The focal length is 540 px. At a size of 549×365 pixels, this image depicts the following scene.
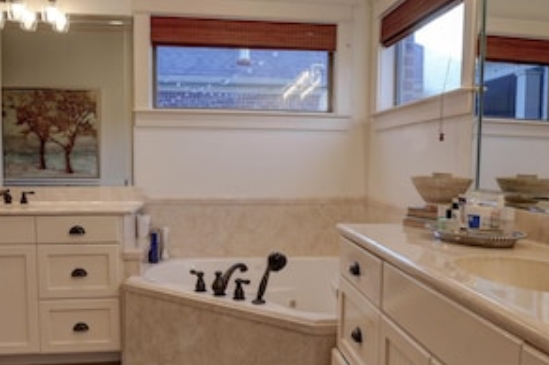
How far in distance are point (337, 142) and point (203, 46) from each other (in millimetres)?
1017

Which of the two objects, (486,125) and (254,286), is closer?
(486,125)

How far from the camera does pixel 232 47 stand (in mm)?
3421

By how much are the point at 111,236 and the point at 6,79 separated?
1.20m

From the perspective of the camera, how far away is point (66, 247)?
9.39 feet

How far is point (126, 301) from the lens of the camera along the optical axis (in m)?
2.81

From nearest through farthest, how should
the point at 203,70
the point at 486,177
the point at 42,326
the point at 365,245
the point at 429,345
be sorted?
the point at 429,345, the point at 365,245, the point at 486,177, the point at 42,326, the point at 203,70

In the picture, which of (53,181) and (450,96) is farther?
(53,181)

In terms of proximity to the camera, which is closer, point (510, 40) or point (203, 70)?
point (510, 40)

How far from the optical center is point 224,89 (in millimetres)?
3498

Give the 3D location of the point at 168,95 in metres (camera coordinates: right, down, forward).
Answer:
(-0.66, -0.54, 3.46)

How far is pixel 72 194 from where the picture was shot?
3328 mm

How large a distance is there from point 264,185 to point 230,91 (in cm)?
63

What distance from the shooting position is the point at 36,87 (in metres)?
3.30

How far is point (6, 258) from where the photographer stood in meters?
2.84

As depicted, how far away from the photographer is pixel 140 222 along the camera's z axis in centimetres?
314

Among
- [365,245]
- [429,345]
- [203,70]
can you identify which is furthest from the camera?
[203,70]

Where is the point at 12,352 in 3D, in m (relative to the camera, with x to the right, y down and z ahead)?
(-1.36, 0.89, 2.85)

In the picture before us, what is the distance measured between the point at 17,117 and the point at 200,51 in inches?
45.1

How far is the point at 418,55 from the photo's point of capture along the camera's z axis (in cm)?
292

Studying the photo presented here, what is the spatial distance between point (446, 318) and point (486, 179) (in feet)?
3.54

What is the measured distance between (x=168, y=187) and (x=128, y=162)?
277mm

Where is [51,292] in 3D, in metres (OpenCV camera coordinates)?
(-1.16, 0.58, 2.86)
